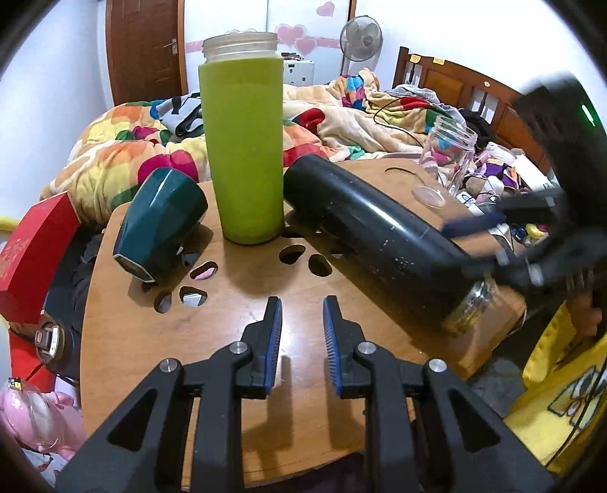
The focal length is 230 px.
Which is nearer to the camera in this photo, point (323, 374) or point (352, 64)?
point (323, 374)

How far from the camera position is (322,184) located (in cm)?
19.9

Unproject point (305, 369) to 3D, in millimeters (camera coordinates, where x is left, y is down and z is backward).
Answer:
(-1, 86, -145)

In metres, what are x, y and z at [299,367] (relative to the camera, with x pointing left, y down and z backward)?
(0.003, 0.085, -0.146)

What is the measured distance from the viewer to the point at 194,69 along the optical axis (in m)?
1.401

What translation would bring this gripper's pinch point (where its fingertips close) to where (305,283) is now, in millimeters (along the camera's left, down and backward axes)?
(-1, -2, -64)

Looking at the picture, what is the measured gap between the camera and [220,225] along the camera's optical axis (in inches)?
9.30

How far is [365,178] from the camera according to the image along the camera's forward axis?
1.054 feet

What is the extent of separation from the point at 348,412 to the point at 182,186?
0.217 m

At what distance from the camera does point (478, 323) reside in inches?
6.66

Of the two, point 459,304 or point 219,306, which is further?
point 219,306

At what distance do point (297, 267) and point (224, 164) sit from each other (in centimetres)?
10.7

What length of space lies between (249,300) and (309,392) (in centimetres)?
8.5

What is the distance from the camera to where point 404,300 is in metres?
0.162

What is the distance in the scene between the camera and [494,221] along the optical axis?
0.140 meters

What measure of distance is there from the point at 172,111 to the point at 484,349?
36.21 inches

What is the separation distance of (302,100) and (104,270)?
0.947 m

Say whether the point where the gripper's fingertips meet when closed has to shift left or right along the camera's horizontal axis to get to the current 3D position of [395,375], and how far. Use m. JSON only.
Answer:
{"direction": "right", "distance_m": 0.029}

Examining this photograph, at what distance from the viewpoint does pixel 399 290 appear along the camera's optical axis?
0.161 m

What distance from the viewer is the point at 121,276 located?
0.181m

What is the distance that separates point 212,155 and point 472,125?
111.9 cm

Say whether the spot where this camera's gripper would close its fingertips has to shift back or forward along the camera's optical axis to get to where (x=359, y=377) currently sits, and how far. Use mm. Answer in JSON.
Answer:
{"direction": "back", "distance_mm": 64}

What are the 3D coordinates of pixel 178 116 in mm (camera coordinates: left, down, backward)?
(392, -399, -568)

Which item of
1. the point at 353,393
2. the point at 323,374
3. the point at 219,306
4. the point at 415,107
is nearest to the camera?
the point at 353,393

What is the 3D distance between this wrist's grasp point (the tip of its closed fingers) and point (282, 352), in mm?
49

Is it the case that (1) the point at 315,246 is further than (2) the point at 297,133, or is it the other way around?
(2) the point at 297,133

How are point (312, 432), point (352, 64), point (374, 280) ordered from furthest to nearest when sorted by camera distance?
1. point (352, 64)
2. point (374, 280)
3. point (312, 432)
